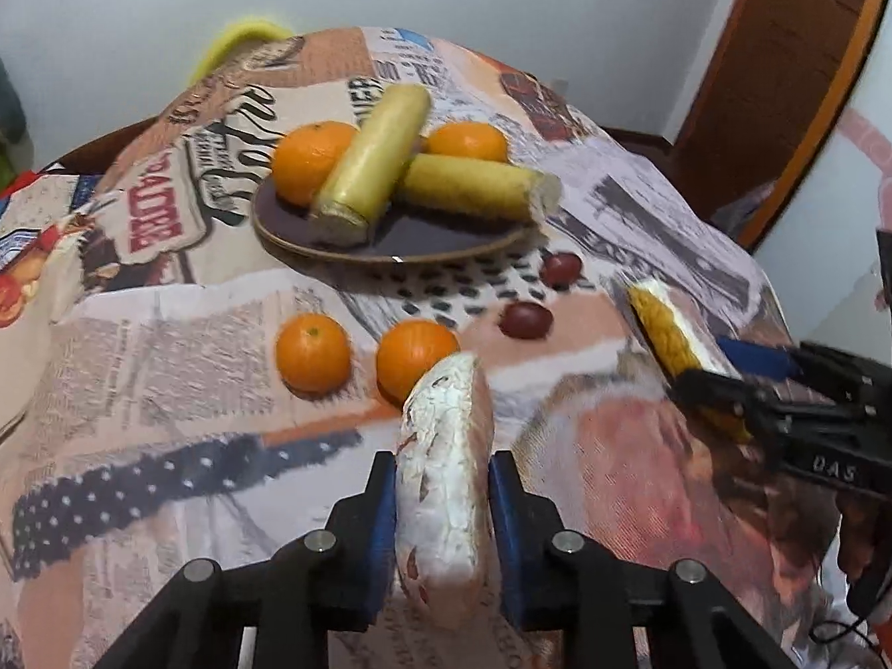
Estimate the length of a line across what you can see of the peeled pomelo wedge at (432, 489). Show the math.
Physical span: about 2.5 cm
Endpoints: (395, 488), (487, 491)
Span in the image = sqrt((487 - 395)^2 + (491 - 488)^2) = 92 px
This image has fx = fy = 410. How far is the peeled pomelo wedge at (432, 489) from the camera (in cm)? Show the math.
Depth = focal length * physical span / span in the image = 410 * 2.5 / 92 = 11.1 cm
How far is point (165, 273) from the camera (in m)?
0.187
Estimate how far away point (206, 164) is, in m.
0.269
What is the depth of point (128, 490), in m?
0.120
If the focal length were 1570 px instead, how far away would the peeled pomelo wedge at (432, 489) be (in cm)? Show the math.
Depth = focal length * physical span / span in the image = 1570 * 2.5 / 92 = 42.7 cm
